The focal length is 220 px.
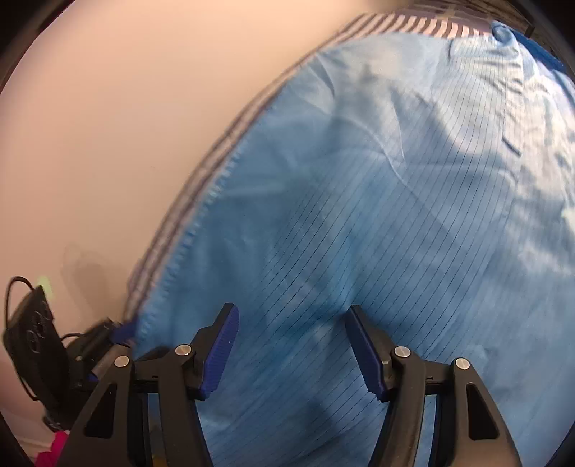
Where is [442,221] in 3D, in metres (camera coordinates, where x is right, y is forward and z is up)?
(0.088, 0.104, 0.013)

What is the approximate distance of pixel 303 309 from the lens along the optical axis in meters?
0.125

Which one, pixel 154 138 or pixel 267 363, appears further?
pixel 154 138

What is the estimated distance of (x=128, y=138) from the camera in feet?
0.597

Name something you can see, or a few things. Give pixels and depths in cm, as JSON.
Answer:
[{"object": "garment", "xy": [377, 215], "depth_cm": 12.3}]

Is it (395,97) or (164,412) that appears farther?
(395,97)

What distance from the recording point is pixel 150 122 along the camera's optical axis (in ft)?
0.634

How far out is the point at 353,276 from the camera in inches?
4.72

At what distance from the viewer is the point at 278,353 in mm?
125

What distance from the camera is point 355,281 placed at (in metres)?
0.119

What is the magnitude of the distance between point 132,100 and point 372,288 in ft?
0.969

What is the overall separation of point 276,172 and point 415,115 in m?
0.122

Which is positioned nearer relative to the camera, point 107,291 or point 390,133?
point 390,133

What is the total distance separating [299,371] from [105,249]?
260 millimetres

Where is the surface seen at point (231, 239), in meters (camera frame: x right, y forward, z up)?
(-0.043, 0.166, 0.004)

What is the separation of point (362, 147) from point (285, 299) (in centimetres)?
11.4

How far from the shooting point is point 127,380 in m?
0.051

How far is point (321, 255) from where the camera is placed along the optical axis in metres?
0.130
